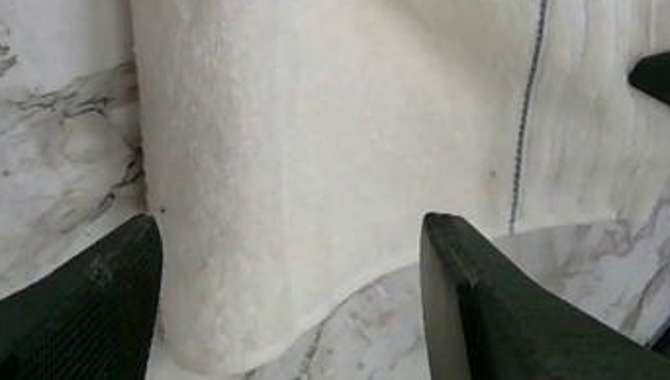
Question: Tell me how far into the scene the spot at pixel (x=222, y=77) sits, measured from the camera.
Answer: I'd say 25.6 centimetres.

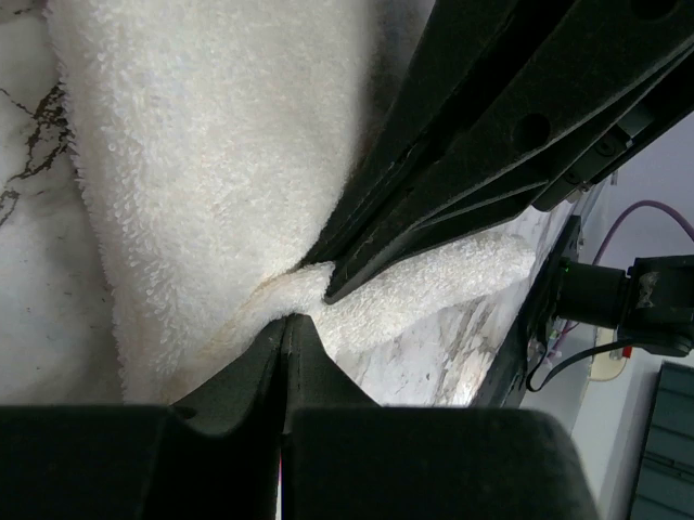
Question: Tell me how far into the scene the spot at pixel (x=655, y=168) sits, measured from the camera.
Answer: I'd say 70.0 centimetres.

